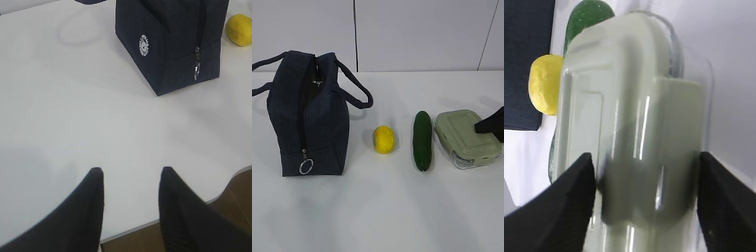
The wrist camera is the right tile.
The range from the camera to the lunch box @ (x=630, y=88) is 0.09 metres.
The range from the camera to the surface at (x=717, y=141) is 0.14 metres.
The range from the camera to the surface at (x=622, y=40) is 0.10 metres.
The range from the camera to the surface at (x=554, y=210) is 0.08 metres.
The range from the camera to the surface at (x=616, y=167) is 0.10 metres.
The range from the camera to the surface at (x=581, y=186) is 0.10 metres.
